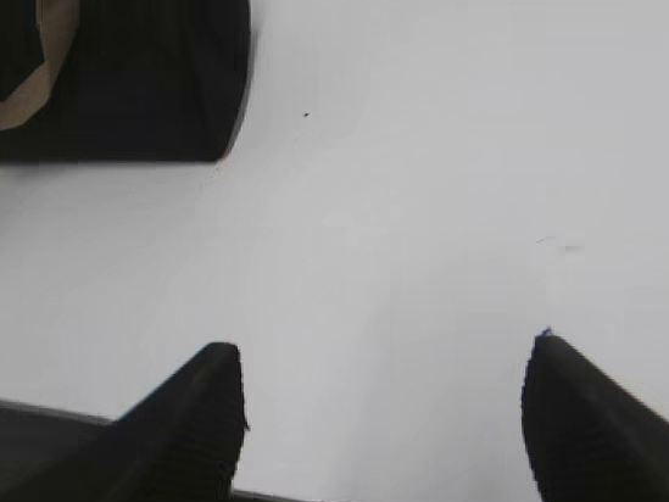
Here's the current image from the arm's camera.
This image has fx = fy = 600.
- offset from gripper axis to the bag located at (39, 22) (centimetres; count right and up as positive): (-18, 6)
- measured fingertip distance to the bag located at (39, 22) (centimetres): 32
